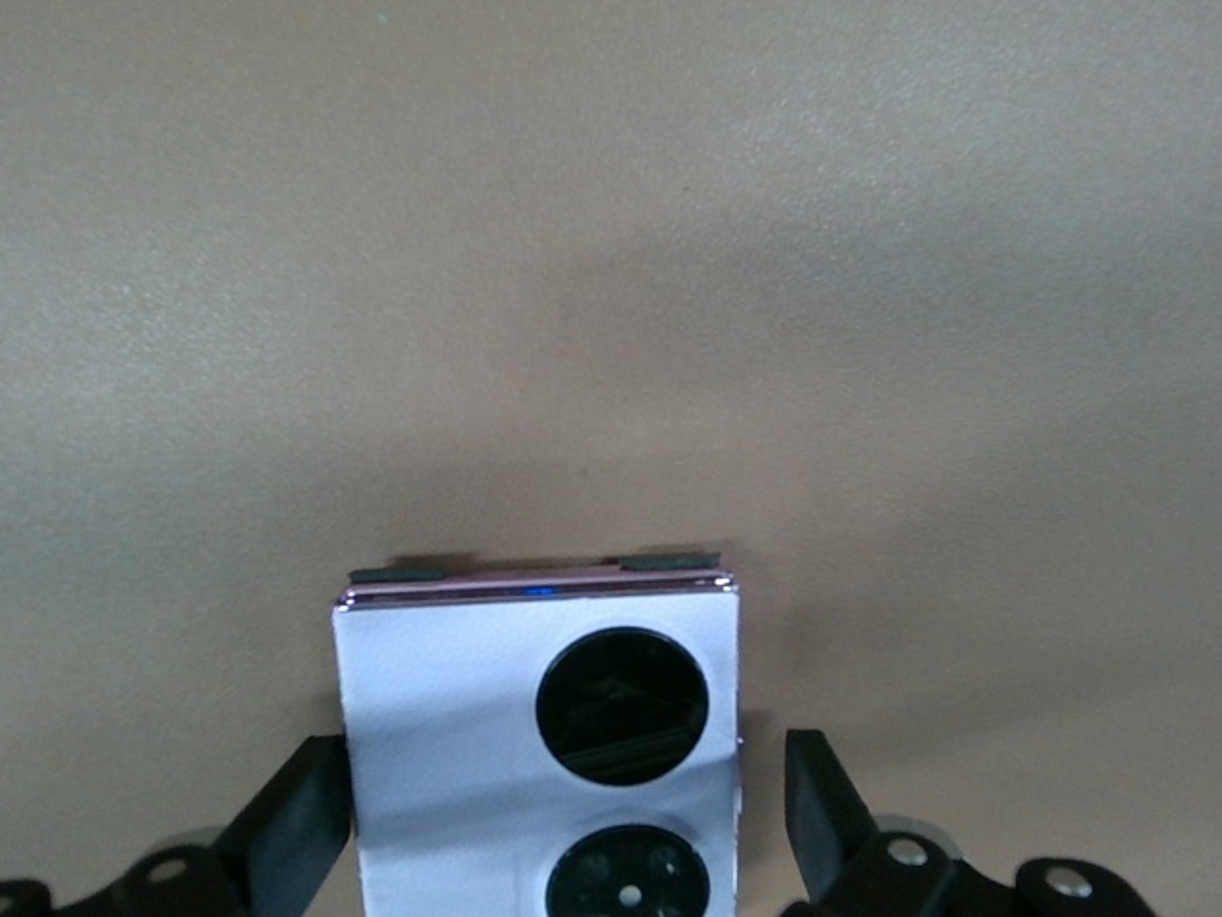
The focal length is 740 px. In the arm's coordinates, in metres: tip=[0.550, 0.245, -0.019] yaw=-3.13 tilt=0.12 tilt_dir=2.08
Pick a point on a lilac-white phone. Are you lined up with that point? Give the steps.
Lilac-white phone: at (449, 736)
Where the gripper would land: (570, 746)
Error right in the picture ~ -0.022 m
Error up in the picture ~ 0.018 m
Picture right, in the arm's axes = (cos(yaw), sin(yaw)) = (cos(-3.13), sin(-3.13)) = (-1.000, -0.012)
Picture up, in the arm's axes = (-sin(yaw), cos(yaw)) = (0.012, -1.000)
Move = error right * picture right + error up * picture up = -0.022 * (-1.000, -0.012) + 0.018 * (0.012, -1.000) = (0.022, -0.018) m
Goal = tip + move = (0.550, 0.245) + (0.022, -0.018) = (0.572, 0.227) m
Distance to move = sqrt(0.022**2 + (-0.018)**2) = 0.028 m
Lined up (within 0.02 m)? 0.028 >= 0.02, so no
